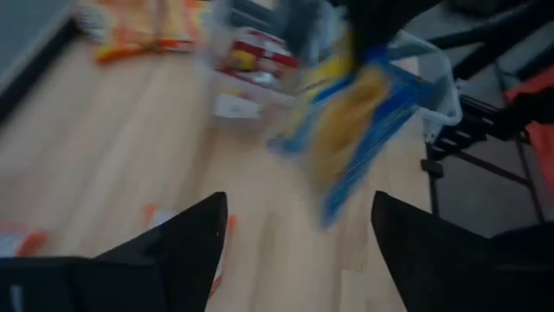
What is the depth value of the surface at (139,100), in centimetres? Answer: 46.4
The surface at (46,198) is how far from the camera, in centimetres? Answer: 36.1
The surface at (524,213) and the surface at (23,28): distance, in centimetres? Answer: 276.2
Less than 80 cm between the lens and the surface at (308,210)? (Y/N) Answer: Y
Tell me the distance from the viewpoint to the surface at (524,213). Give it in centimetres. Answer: 201.3
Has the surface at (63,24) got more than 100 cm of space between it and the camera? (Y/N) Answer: N
